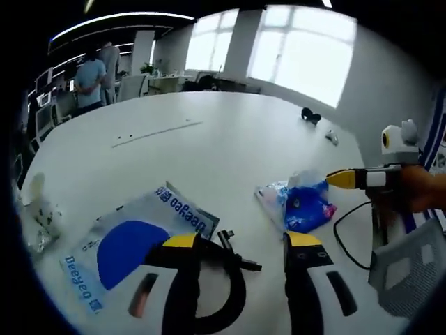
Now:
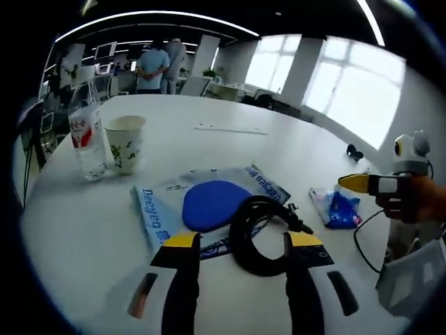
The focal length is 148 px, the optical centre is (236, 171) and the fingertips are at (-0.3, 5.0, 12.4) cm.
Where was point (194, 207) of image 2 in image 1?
[107, 264]
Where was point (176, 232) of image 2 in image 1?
[103, 296]
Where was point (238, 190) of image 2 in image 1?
[150, 228]
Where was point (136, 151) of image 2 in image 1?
[50, 214]
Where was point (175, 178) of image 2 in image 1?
[86, 233]
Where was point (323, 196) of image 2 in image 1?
[275, 197]
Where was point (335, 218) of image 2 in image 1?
[296, 222]
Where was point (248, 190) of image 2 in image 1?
[162, 227]
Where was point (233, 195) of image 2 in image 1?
[144, 238]
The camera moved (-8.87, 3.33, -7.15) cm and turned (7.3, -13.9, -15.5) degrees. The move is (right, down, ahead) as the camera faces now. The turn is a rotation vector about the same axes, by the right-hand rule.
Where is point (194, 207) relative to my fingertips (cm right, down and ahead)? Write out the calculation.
Match in image 1: (107, 264)
Lens distortion: too large to triangulate
Depth by eye: about 17.9 cm
Right of the camera: about -5.4 cm
Down from the camera: about 4.6 cm
Offset = (right, down, depth) - fingertips = (-5.4, 4.6, 17.9) - (-0.3, 5.0, 12.4) = (-5.1, -0.4, 5.5) cm
Between the fingers? no
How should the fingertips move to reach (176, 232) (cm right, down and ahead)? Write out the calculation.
Match in image 1: (103, 296)
Lens distortion: too large to triangulate
Depth by eye: about 14.8 cm
Right of the camera: about -6.8 cm
Down from the camera: about 6.8 cm
Offset = (right, down, depth) - fingertips = (-6.8, 6.8, 14.8) - (-0.3, 5.0, 12.4) = (-6.5, 1.8, 2.4) cm
Between the fingers? no
